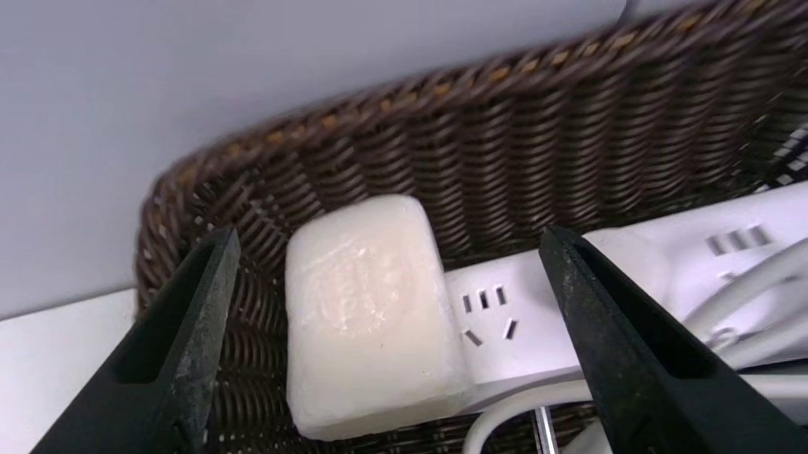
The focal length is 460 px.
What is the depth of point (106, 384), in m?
0.07
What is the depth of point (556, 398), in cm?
15.5
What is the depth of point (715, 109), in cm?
18.3
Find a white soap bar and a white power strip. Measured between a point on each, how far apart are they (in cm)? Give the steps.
White soap bar: at (376, 364), depth ≈ 14.6 cm
White power strip: at (714, 240), depth ≈ 15.0 cm
Gap across the image ≈ 11.9 cm
Depth gap = 15.0 − 14.6 = 0.4 cm
Total distance = √(gap across the image² + depth gap²) = √(11.9² + 0.4²) = 11.9 cm
